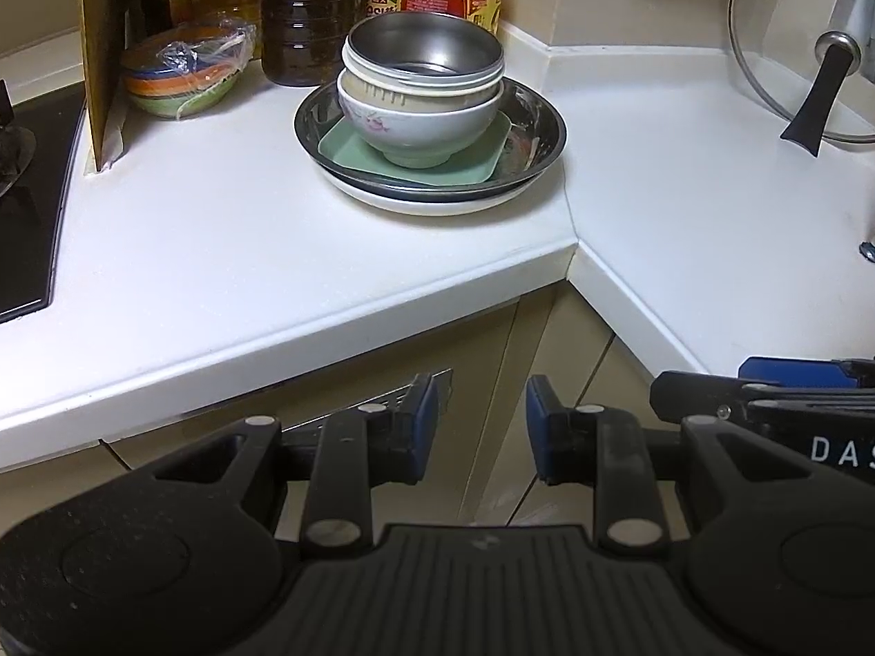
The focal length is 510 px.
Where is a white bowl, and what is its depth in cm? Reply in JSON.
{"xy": [411, 139], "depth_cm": 35.1}
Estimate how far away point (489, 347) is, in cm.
46.8
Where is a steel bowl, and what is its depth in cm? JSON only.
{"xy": [538, 133], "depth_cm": 41.9}
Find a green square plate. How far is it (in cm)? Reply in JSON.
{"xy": [342, 146], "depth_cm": 41.0}
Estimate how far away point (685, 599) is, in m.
0.05
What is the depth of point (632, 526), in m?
0.06
